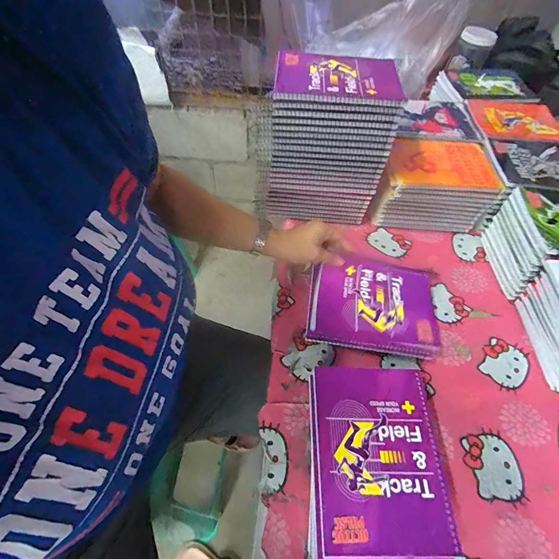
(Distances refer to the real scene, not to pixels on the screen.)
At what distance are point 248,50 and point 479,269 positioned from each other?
1039 mm

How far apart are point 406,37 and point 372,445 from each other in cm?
96.3

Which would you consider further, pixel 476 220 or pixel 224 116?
pixel 224 116

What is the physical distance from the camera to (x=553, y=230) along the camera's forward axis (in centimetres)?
53.4

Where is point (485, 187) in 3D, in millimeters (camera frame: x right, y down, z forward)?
(381, -170, 585)

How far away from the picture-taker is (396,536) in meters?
0.336

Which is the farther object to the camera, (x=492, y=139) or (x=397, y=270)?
(x=492, y=139)

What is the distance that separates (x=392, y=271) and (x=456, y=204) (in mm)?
197

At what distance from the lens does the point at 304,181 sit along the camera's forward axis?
1.963ft

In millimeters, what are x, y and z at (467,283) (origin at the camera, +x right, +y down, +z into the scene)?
(357, 8, 601)

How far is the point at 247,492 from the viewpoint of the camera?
986 mm

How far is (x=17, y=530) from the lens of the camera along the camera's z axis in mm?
175

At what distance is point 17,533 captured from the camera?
17.6 cm

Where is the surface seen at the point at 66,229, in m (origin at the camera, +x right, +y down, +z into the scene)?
(-0.134, -0.032, 0.200)

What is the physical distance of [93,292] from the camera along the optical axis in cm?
21.5

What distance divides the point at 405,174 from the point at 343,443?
0.482m

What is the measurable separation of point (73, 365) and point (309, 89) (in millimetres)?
485

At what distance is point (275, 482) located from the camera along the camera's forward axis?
0.409 metres

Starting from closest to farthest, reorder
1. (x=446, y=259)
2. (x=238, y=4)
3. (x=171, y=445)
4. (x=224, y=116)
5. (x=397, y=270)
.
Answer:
(x=171, y=445) → (x=397, y=270) → (x=446, y=259) → (x=238, y=4) → (x=224, y=116)

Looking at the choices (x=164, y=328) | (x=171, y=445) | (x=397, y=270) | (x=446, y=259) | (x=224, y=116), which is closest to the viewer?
(x=164, y=328)

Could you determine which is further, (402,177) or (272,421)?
(402,177)

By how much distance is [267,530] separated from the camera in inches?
15.02

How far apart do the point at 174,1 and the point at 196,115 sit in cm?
36.9
